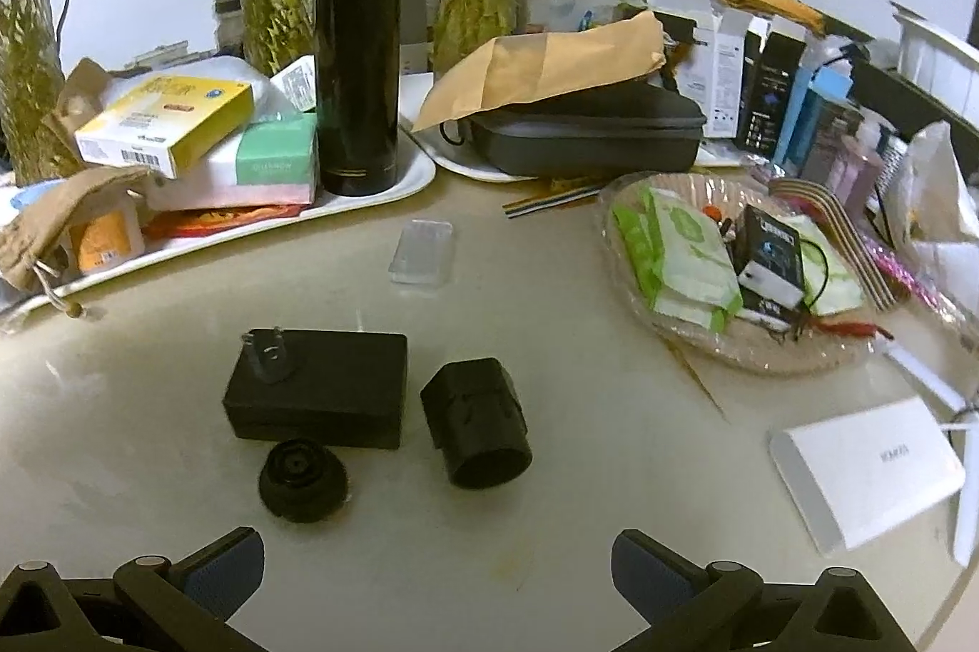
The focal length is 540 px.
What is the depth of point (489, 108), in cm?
34.2
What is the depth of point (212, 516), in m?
0.233
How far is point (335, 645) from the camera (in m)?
0.201
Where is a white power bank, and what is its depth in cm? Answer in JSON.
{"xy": [860, 474], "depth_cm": 22.8}
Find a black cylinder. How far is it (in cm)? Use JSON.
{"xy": [472, 409], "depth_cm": 23.0}
